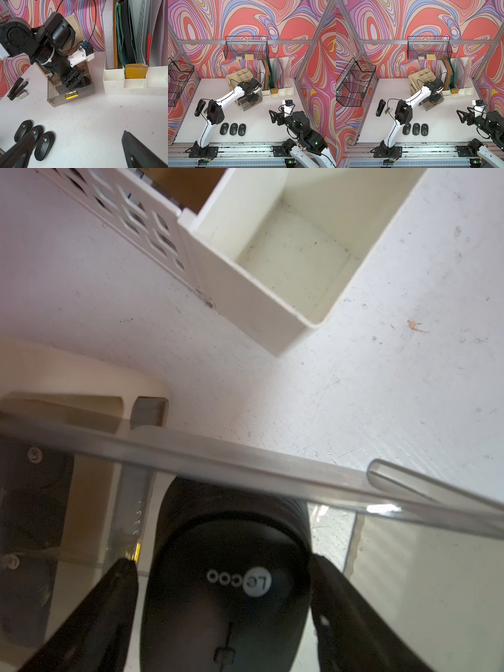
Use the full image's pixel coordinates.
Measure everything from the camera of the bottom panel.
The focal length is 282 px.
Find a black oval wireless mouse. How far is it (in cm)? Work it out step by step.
Pixel: (230, 604)
Edges: (150, 573), (310, 598)
Size in the image = √((310 - 150)² + (598 - 573)²) = 162 px
Real size ≈ 5.1 cm
Distance = focal length · real size / size in the image = 282 · 5.1 / 162 = 8.9 cm
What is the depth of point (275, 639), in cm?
8.8
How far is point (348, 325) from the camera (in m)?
0.20
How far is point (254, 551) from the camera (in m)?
0.09
